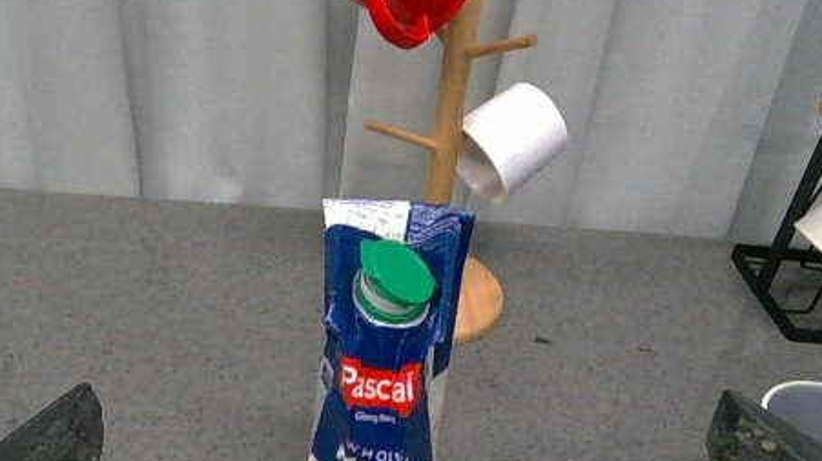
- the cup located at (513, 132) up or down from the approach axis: down
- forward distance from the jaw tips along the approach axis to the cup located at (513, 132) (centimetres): 41.8
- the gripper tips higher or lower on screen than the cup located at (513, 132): lower
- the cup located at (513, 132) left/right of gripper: right
